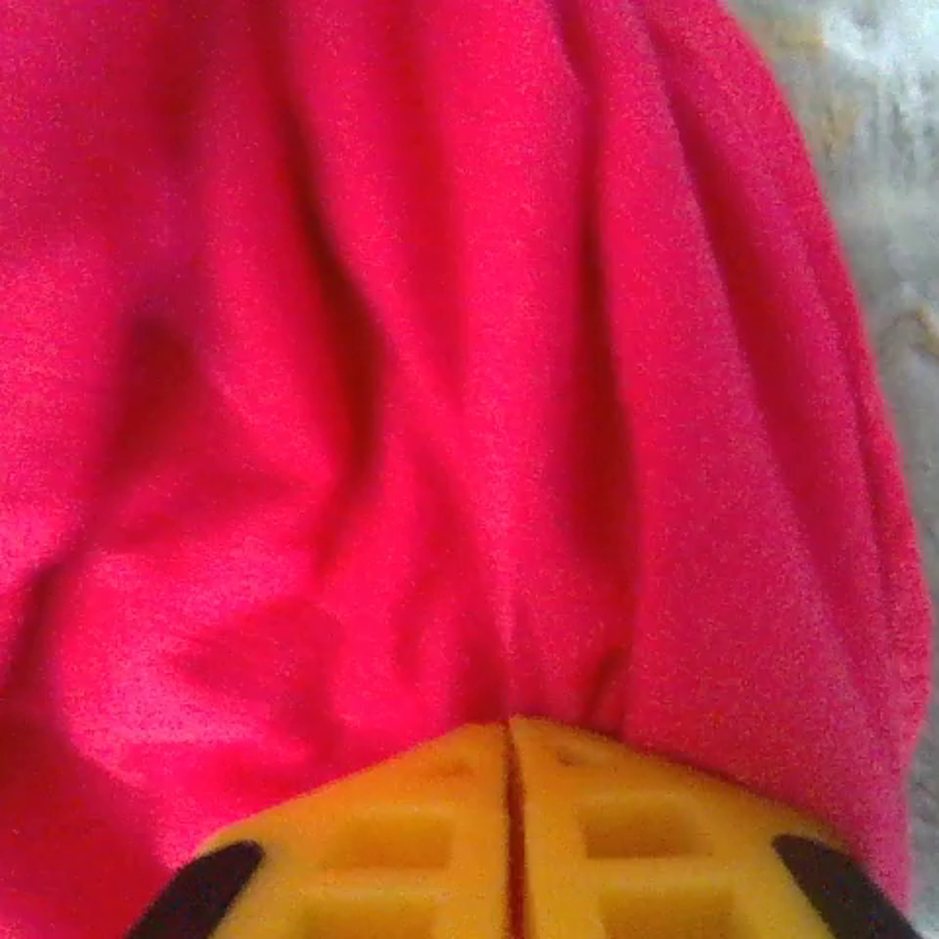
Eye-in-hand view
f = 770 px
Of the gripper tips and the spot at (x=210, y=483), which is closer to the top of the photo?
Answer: The spot at (x=210, y=483) is nearer the top of the photo than the gripper tips.
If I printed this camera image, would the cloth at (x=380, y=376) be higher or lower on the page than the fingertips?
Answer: In the camera image, the cloth at (x=380, y=376) appears higher than the fingertips.
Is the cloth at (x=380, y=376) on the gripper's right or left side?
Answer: Left, no doubt.
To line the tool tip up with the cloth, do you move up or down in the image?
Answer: Go up to aim at the cloth.
